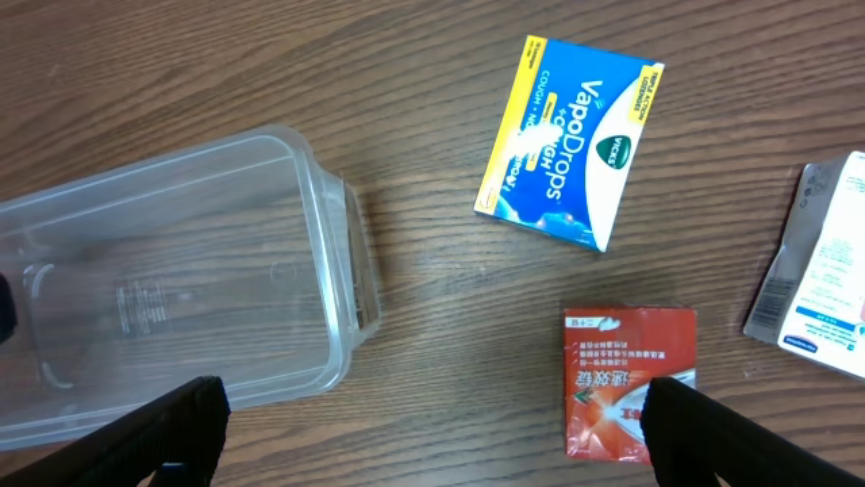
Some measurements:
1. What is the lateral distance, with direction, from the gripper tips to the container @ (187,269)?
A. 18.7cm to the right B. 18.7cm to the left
B
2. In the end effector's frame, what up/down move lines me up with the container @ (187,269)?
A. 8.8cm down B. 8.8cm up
A
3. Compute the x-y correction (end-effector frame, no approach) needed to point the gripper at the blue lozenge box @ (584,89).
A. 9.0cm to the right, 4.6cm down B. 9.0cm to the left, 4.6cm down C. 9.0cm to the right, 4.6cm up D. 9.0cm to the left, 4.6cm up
C
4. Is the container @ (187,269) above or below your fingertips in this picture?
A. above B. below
A
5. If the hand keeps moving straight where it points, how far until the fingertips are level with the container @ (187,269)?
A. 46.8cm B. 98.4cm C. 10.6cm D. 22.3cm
D
